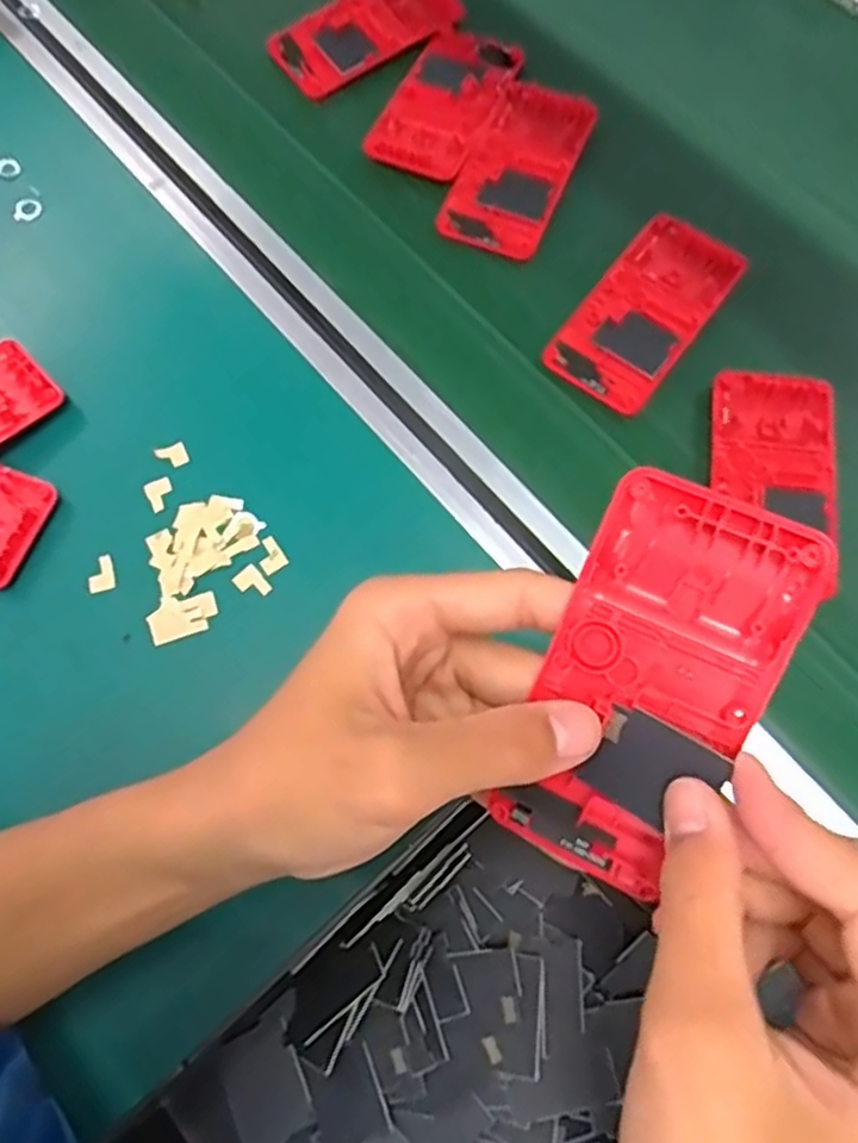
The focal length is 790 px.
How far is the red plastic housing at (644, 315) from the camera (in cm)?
45.0
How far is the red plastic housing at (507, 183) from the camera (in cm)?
48.5
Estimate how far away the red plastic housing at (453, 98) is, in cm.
50.1
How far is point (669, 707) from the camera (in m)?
0.226
